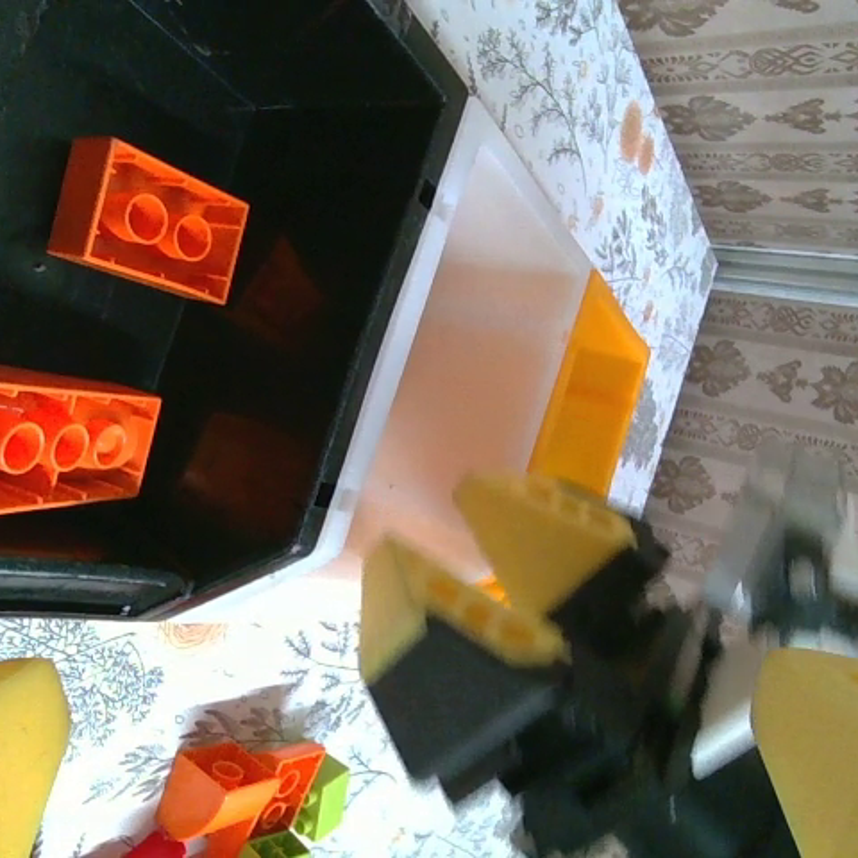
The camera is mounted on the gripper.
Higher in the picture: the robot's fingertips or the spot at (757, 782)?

In the picture, the robot's fingertips appear higher than the spot at (757, 782).

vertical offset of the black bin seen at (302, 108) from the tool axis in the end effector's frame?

The up/down offset of the black bin seen at (302, 108) from the tool axis, in the tool frame, is 68 mm up.

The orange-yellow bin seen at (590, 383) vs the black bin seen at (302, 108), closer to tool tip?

It's the black bin.

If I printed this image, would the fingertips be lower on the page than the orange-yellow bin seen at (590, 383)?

Yes.

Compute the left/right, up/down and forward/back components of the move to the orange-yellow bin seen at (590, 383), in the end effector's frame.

Go 109 mm right, 78 mm down and 302 mm forward.

